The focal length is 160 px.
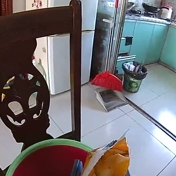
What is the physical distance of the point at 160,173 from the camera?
959 mm

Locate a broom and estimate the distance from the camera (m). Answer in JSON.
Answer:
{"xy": [109, 79], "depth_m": 1.550}

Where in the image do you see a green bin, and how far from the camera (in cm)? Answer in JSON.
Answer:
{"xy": [133, 79], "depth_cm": 167.2}

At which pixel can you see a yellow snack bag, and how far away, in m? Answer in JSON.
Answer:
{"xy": [106, 172], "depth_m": 0.089}

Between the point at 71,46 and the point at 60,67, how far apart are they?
105.2 cm

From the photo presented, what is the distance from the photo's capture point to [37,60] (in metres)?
1.63

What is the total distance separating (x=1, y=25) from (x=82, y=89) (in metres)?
1.43

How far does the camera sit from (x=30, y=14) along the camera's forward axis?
14.81 inches

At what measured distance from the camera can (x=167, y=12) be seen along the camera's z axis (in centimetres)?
234.8

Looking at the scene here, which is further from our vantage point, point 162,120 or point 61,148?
point 162,120

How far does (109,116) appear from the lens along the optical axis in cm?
142.5

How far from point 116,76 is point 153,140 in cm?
69.2

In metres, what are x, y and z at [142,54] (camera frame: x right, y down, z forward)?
(0.772, -0.512, 2.271)

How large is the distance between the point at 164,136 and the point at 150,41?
148.4 cm

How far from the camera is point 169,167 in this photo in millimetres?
997

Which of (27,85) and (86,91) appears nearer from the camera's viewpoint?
(27,85)

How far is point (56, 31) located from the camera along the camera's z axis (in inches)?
17.10

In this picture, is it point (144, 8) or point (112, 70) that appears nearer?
point (112, 70)

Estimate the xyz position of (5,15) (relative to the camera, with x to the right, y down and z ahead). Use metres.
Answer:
(-0.201, -0.189, 0.342)

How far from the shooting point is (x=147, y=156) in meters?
1.08
